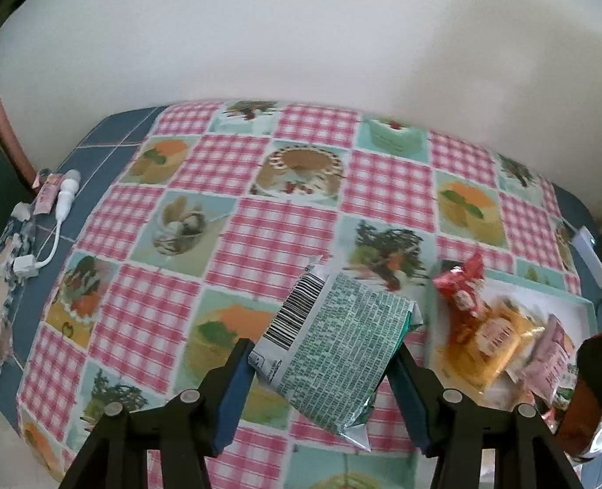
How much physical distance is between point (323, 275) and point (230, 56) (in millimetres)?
500

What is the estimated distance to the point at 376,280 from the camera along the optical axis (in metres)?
0.272

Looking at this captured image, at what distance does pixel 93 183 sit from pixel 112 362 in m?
0.343

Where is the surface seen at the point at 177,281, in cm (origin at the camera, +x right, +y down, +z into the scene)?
(-13.6, 3.7, 27.4)

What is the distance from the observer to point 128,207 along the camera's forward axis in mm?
340

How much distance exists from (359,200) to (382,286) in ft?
0.386

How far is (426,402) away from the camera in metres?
0.063

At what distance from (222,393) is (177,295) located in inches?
8.74

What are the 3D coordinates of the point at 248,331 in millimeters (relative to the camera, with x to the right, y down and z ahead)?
(-50, 81, 244)

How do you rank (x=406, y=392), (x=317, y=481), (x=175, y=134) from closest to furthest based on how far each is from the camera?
(x=406, y=392) < (x=317, y=481) < (x=175, y=134)

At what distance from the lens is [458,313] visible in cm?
21.3

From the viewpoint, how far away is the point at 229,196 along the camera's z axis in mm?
340

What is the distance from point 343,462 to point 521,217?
0.424m

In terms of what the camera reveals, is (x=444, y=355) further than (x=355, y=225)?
No

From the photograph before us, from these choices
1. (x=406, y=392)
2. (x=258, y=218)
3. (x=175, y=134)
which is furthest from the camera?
(x=175, y=134)

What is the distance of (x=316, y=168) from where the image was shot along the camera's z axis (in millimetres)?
364

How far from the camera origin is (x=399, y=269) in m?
0.279

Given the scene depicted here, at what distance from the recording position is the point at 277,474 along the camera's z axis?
0.168 metres

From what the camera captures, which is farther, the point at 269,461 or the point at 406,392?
the point at 269,461

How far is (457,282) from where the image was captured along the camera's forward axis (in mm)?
220

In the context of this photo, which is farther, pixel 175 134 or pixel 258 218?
pixel 175 134

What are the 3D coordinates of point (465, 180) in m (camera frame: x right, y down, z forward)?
(0.249, -0.106, 0.354)

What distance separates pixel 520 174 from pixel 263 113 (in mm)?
470
